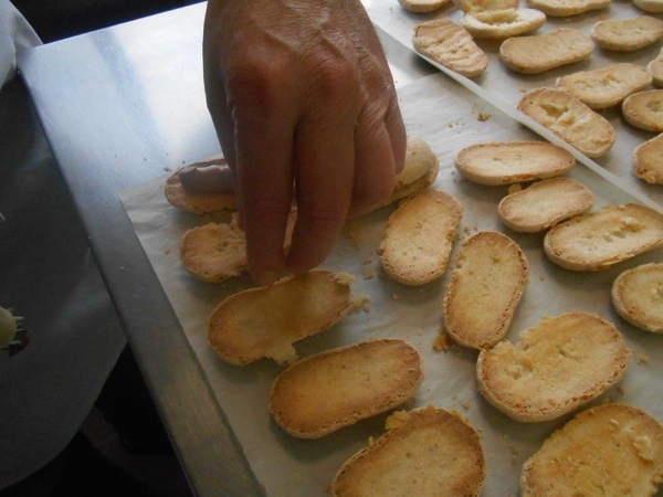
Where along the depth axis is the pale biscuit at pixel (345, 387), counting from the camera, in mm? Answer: Around 390 mm
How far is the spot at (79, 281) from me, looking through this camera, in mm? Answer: Around 511 mm
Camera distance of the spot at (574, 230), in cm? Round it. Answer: Around 45 cm
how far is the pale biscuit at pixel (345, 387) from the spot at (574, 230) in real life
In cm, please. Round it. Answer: Around 15 cm
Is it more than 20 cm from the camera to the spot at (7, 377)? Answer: Yep
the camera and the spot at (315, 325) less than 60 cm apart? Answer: Yep
